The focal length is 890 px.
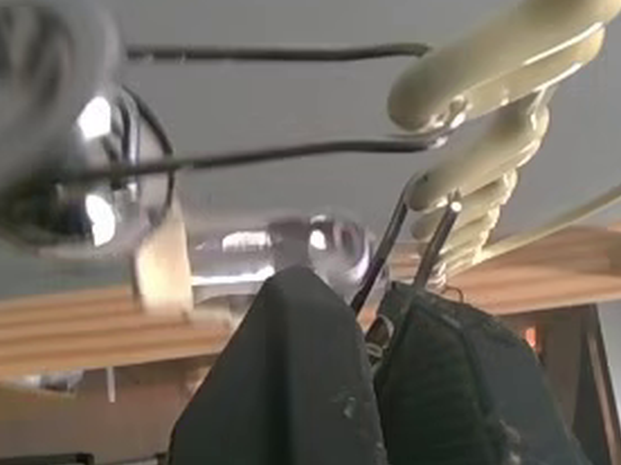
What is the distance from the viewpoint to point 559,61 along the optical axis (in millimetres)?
99

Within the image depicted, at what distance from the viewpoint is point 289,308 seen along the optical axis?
8.0 centimetres

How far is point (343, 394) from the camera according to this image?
7.1 cm

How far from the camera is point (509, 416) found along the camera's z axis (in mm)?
73

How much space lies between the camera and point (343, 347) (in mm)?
77
